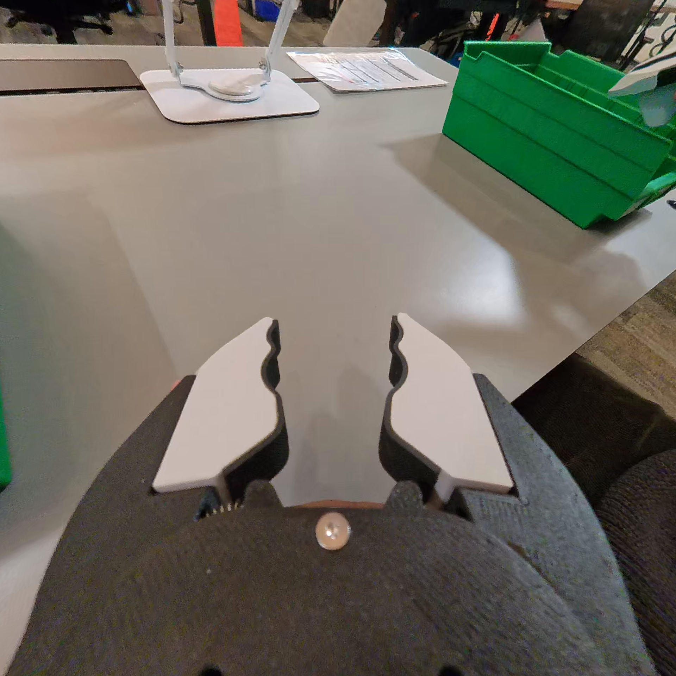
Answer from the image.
Give the 3D distance separating the spot at (297, 305) and the spot at (121, 365).
12.7 centimeters
Give the 3D distance separating the spot at (356, 16) and the spot at (594, 509).
303.7 centimeters
Give the 3D distance separating the spot at (339, 194) and the spot at (149, 458).
32.9 centimeters
